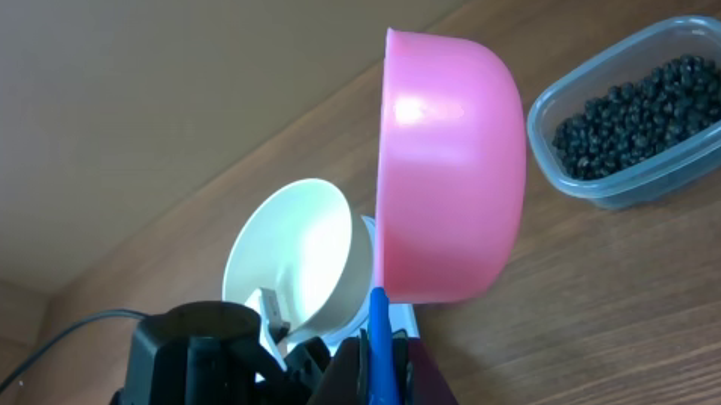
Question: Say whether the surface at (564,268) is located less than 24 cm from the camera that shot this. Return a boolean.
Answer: False

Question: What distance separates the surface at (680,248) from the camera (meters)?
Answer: 0.358 m.

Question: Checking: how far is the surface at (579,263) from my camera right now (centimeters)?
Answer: 40.1 cm.

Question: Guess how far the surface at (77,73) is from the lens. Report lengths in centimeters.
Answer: 67.2 cm.

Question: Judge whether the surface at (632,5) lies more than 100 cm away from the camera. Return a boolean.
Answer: False

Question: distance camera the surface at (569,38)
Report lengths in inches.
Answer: 20.2 in.

